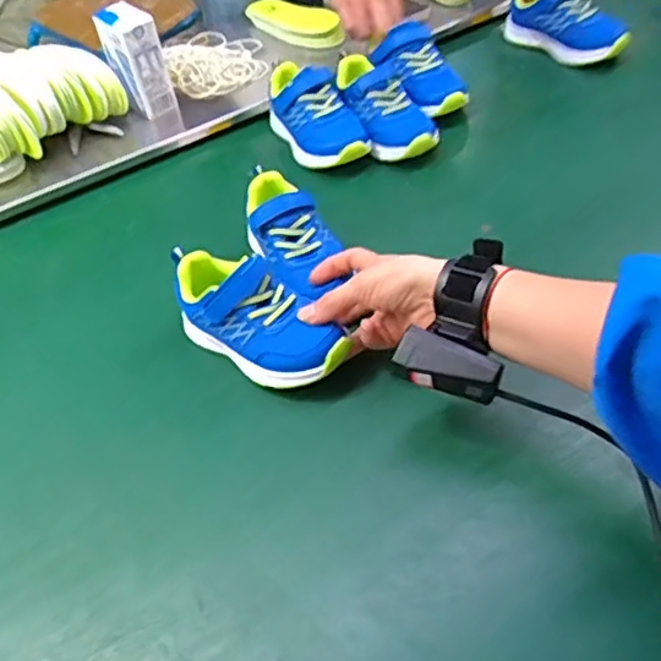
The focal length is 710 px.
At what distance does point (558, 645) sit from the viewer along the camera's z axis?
0.405 m

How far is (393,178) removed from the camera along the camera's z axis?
2.460 feet

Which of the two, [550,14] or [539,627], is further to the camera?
[550,14]

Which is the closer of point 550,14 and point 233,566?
point 233,566

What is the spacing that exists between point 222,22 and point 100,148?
31.3 centimetres

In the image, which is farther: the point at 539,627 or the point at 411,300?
the point at 411,300

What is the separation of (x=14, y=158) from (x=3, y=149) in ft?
0.057

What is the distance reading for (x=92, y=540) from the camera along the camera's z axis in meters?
0.478

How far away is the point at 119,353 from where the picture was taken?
0.585m

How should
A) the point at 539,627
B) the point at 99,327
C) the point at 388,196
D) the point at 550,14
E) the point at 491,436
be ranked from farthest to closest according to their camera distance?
the point at 550,14 > the point at 388,196 > the point at 99,327 > the point at 491,436 > the point at 539,627

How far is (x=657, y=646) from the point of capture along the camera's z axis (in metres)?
0.398

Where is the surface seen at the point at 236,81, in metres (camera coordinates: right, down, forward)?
(-0.113, -0.302, 0.865)

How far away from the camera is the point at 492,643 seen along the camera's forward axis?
0.409 m

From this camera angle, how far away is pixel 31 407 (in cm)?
55.3

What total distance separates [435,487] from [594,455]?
114 millimetres

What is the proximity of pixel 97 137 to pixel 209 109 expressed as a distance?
0.456ft

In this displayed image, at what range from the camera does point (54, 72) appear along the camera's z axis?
2.504 ft

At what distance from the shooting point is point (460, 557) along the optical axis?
0.446m

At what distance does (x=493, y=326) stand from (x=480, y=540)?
0.455ft

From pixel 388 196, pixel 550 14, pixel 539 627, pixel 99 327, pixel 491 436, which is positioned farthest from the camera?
pixel 550 14

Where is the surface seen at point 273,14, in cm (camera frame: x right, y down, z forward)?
(-7.6, -42.5, 95.8)

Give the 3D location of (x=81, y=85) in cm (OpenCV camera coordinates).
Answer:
(-27.0, -26.7, 77.7)

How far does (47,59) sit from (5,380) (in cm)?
41.1
